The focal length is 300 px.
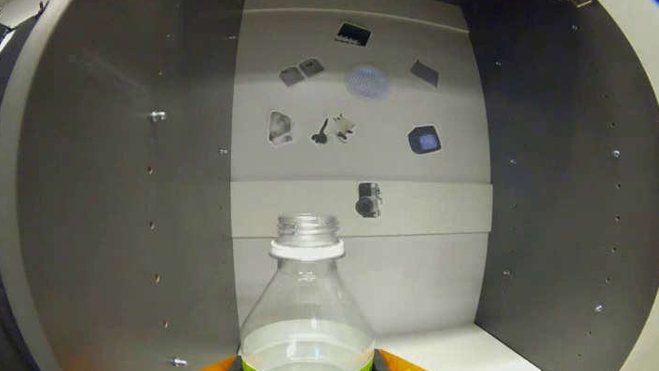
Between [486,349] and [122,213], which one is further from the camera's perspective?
[486,349]

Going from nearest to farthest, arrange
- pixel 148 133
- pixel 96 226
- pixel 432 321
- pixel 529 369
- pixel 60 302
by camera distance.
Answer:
1. pixel 60 302
2. pixel 96 226
3. pixel 148 133
4. pixel 529 369
5. pixel 432 321

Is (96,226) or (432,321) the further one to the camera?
(432,321)

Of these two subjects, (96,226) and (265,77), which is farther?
(265,77)

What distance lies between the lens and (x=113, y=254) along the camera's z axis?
0.106 meters

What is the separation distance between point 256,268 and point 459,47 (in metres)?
0.500

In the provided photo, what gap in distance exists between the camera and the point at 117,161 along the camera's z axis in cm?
11.7

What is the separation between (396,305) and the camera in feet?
1.215

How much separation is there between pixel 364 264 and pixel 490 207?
207 millimetres

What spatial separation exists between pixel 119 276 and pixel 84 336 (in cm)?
4.1

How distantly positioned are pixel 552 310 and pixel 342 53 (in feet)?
1.507

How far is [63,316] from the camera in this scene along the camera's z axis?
64mm

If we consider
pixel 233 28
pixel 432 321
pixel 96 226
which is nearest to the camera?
pixel 96 226

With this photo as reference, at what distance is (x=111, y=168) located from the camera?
11.1 cm

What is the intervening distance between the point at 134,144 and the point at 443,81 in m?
0.420

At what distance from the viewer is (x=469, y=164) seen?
40.1cm

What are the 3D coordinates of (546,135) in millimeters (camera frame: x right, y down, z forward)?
(253, -75, 277)

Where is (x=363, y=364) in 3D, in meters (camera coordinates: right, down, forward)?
(0.016, 0.083, 0.102)

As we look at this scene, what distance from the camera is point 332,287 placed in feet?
0.381

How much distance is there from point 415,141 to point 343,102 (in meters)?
0.114

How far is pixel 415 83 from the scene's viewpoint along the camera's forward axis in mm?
404

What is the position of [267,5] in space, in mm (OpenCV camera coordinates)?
(-89, -330, 386)

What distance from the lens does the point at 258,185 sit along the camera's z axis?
0.358 meters
